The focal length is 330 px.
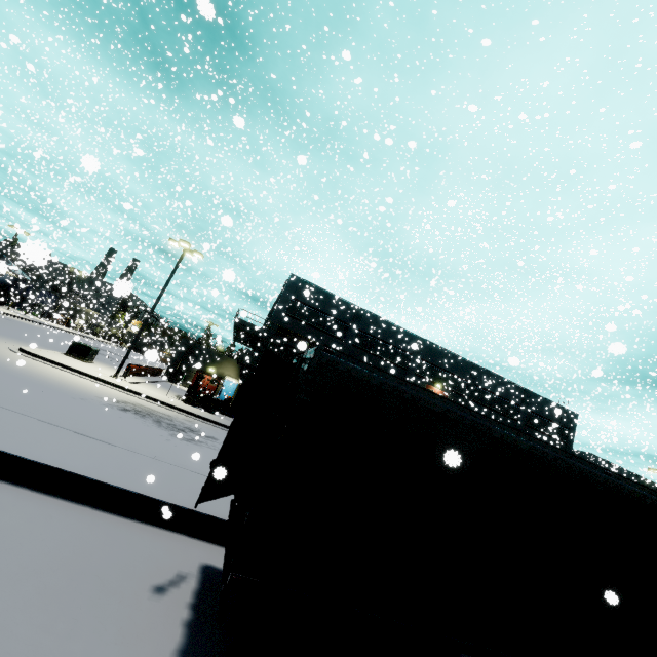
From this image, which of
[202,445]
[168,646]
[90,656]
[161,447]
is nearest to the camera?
[90,656]

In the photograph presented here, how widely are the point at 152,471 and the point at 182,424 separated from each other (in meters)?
9.20

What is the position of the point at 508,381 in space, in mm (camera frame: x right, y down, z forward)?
(22263, 6533, 40594)

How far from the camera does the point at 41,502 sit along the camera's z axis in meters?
5.75

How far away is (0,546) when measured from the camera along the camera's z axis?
441 centimetres

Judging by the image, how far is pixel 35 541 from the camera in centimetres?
476

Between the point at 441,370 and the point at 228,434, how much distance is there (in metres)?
36.2

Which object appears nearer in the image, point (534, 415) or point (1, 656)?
point (1, 656)

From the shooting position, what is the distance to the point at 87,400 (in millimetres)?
13453

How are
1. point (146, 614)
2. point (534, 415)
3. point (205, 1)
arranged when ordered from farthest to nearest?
point (534, 415) > point (146, 614) > point (205, 1)

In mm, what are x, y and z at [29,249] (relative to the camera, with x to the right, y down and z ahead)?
(-1950, -512, 2141)

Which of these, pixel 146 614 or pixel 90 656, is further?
pixel 146 614

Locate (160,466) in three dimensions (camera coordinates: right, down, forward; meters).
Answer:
(-4.32, 3.55, 8.45)

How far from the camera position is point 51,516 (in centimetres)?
547

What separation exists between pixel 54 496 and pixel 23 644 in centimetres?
348

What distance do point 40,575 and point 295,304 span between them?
30.8 m

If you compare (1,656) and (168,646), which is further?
(168,646)

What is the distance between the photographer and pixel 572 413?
42562 millimetres

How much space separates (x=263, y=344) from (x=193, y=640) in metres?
29.0

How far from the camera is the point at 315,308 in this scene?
115 ft

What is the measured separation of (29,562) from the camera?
14.2ft

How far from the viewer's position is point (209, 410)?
23234 millimetres

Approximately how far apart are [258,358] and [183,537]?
986 inches
